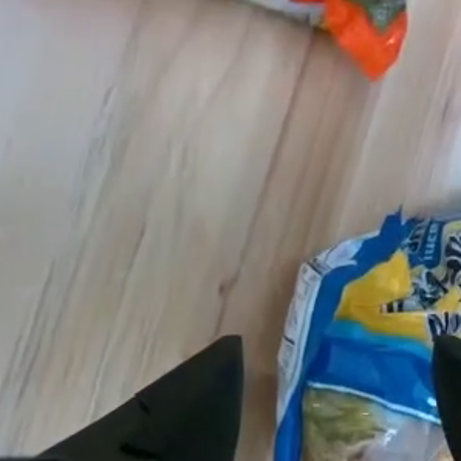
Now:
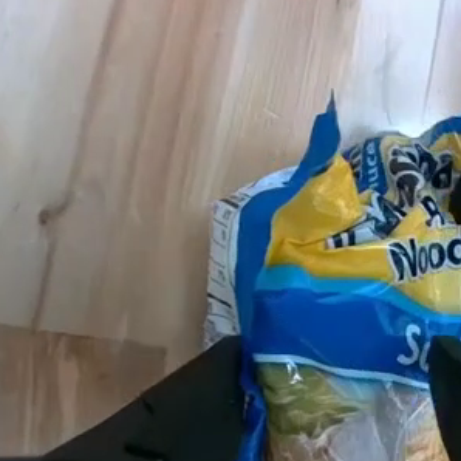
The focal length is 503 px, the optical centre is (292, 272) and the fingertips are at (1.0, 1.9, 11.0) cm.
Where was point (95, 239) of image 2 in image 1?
[250, 303]
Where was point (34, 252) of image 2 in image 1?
[214, 312]
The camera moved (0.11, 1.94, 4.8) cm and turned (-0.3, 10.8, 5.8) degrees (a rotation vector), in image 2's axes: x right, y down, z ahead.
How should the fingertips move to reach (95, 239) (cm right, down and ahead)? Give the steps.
Match in image 1: (250, 303)
Lens distortion: small
Corrected for the turn = (250, 303) rotated by (0.3, -10.8, -5.8) degrees = (155, 310)
Parallax in y = 310 − 239 = 71 px
Pixels from centre = 310 − 272 = 38 px
Depth = (focal length × move down − pixels from centre × move ahead) / parallax = (503 × 1.94 − 38 × 4.8) / 71 = (975.82 − 182.4) / 71 = 793.42 / 71 = 11.2 cm
Right of the camera = (x − centre x) × depth / focal length = (95 − 292) × 11.2 / 503 = -4.4 cm
Down from the camera = (y − centre y) × depth / focal length = (239 − 272) × 11.2 / 503 = -0.7 cm
Offset = (right, down, depth) − fingertips = (-4.4, -0.7, 11.2) − (1.0, 1.9, 11.0) = (-5.4, -2.6, 0.2) cm
Between the fingers? no
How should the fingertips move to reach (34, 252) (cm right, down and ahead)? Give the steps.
Match in image 1: (214, 312)
Lens distortion: small
Corrected for the turn = (214, 312) rotated by (0.3, -10.8, -5.8) degrees = (118, 324)
Parallax in x = 118 − 34 = 84 px
Pixels from centre = 118 − 292 = -174 px
Depth = (focal length × move right − pixels from centre × move ahead) / parallax = (503 × 0.11 − (-174) × 4.8) / 84 = (55.33 − (-835.2)) / 84 = 890.53 / 84 = 10.6 cm
Right of the camera = (x − centre x) × depth / focal length = (34 − 292) × 10.6 / 503 = -5.4 cm
Down from the camera = (y − centre y) × depth / focal length = (252 − 272) × 10.6 / 503 = -0.4 cm
Offset = (right, down, depth) − fingertips = (-5.4, -0.4, 10.6) − (1.0, 1.9, 11.0) = (-6.4, -2.3, -0.4) cm
Between the fingers? no
